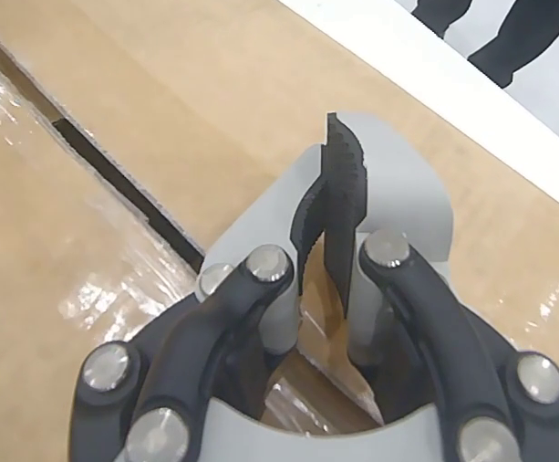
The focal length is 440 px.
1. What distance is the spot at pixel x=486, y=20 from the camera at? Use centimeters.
137.5cm
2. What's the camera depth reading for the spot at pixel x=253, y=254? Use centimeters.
9.3cm
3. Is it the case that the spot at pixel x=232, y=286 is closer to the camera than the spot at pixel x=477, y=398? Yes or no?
no
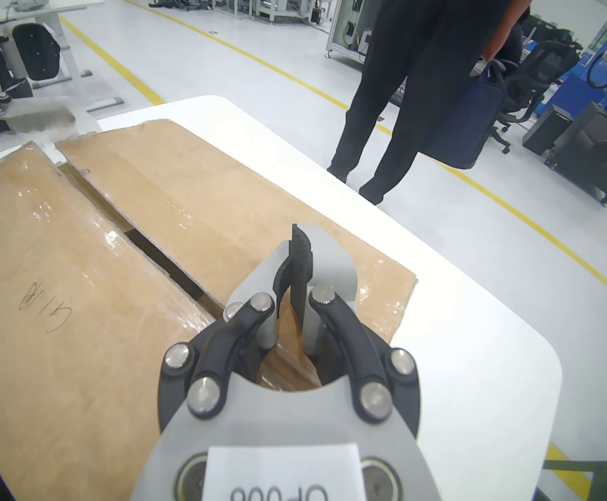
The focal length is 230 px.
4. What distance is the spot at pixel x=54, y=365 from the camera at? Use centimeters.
10.4cm
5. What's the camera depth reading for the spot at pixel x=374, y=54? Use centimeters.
82.9cm
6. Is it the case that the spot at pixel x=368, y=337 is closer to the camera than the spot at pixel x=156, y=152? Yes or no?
yes
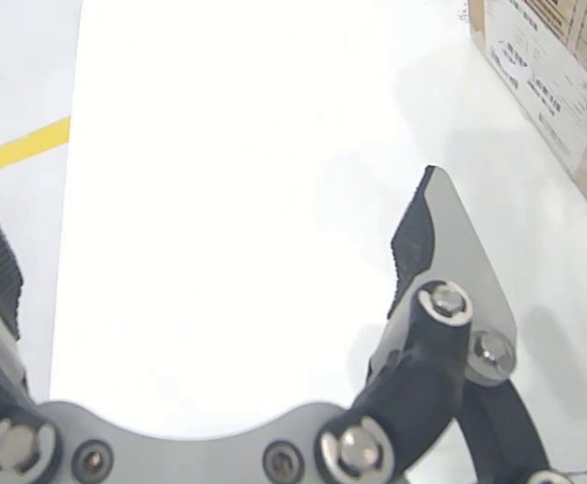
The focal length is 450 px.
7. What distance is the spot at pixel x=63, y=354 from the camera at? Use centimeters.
38.7cm
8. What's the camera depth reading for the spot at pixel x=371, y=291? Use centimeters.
32.9cm
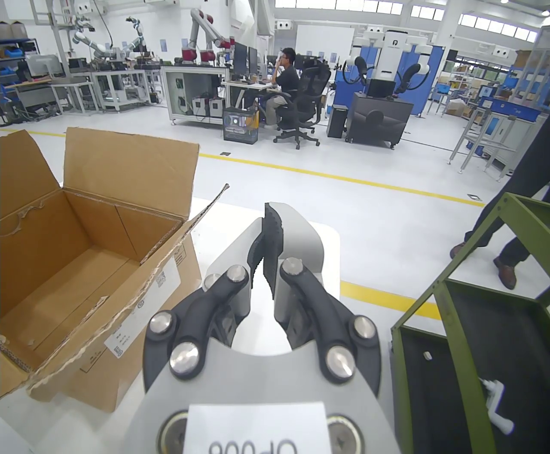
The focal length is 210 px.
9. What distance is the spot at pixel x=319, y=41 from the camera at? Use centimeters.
503.3cm
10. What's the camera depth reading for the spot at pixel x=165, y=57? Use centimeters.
532.1cm
